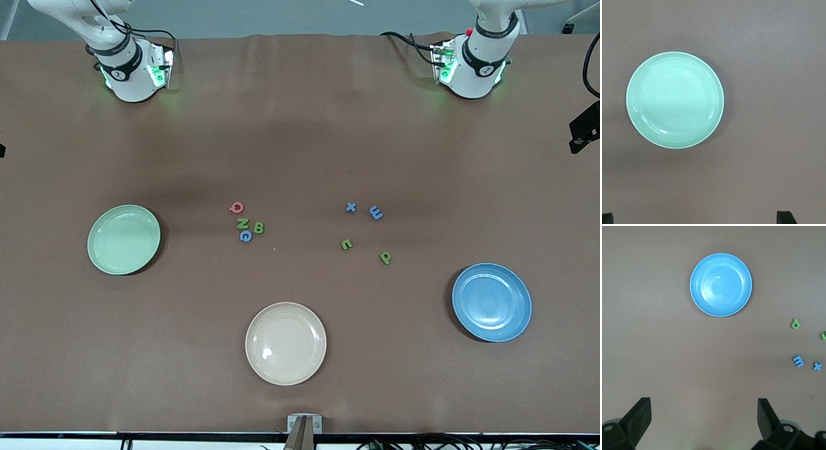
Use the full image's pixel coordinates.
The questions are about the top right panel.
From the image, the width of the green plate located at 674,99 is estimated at 19.9 cm.
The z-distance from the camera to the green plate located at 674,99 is 57.9 cm.
